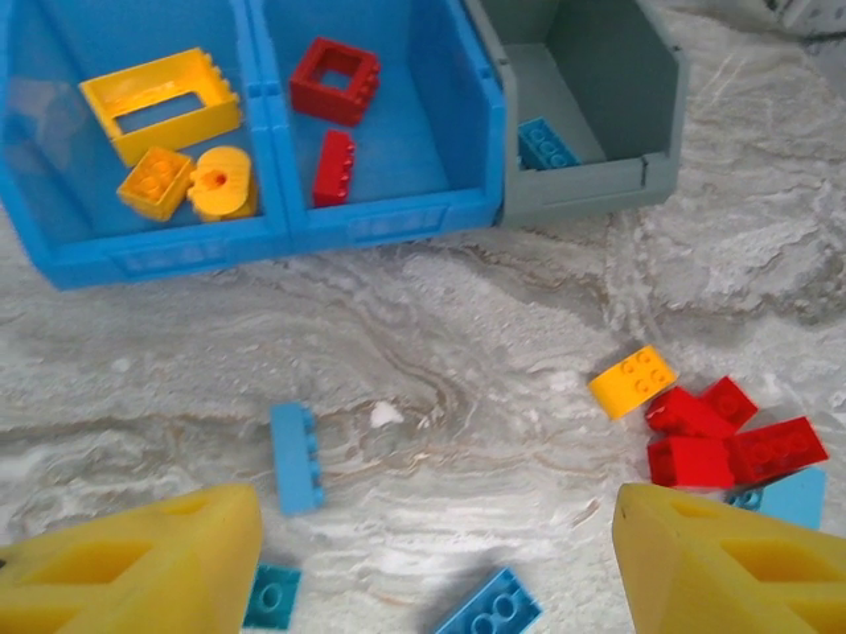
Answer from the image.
[request] If the blue brick located at (292, 422) were nudged slightly to the left from the camera's view, would the blue brick located at (292, 422) and the yellow-orange lego located at (641, 375) end up further apart or closer together?
[reply] Further apart.
[request] Sweeping the yellow-orange lego located at (641, 375) away from the blue brick located at (292, 422) means moving it which way in the image, right or left?
[reply] Right.
